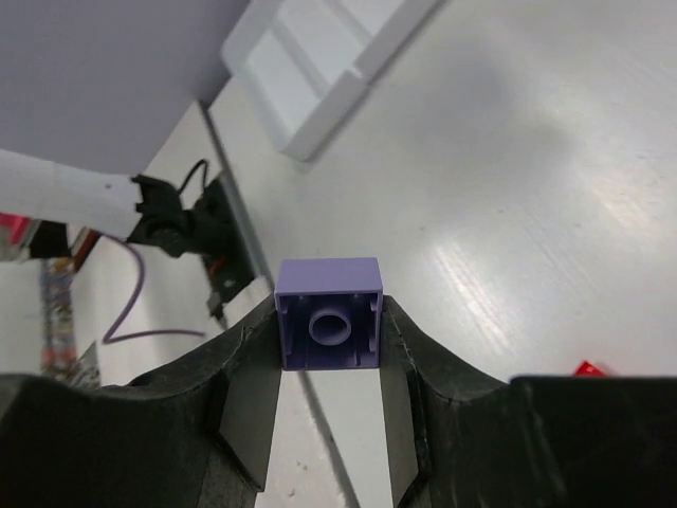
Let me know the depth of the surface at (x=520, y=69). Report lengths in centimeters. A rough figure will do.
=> 38 cm from the camera.
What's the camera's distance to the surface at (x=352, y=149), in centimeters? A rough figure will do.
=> It's about 50 cm away.
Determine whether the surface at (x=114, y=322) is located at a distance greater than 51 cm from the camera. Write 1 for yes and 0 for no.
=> 1
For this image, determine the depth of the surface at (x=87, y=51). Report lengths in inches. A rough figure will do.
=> Looks like 25 in.
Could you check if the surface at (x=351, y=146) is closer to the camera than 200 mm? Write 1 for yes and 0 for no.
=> 0
